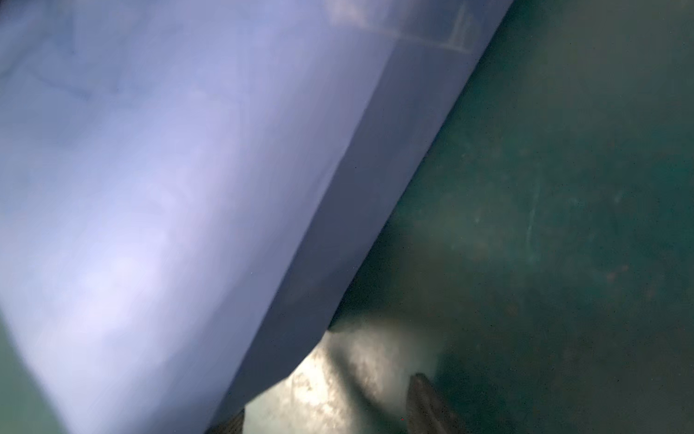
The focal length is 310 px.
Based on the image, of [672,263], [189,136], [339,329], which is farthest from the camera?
[339,329]

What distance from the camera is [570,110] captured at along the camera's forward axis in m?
0.104

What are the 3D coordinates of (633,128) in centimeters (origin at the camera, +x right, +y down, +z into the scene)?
(8.3, -2.4, 9.8)

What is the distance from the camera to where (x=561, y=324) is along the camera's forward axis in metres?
0.098

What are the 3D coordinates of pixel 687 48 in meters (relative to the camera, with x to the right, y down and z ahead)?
(0.097, -0.045, 0.096)

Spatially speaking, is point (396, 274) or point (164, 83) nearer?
point (164, 83)

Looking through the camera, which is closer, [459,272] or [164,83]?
[164,83]

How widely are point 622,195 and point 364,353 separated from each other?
9.2cm

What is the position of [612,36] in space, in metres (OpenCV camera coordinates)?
(0.081, -0.052, 0.102)

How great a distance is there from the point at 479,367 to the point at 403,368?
0.078 ft

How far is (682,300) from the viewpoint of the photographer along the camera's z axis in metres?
0.090

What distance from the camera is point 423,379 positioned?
0.308 ft

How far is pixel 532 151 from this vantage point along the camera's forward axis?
0.106 metres

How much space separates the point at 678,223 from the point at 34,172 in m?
0.154

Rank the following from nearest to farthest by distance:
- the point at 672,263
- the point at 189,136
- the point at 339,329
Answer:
the point at 189,136
the point at 672,263
the point at 339,329

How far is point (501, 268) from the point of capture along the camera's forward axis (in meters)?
0.105

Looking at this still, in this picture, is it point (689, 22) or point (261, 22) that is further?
point (689, 22)

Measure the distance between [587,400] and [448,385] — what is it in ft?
0.120

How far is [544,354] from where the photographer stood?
0.098m

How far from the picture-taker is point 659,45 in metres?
0.098

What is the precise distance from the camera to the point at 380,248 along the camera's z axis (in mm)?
119

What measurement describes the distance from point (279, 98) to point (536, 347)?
10.0 centimetres

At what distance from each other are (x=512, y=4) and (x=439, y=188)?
65mm
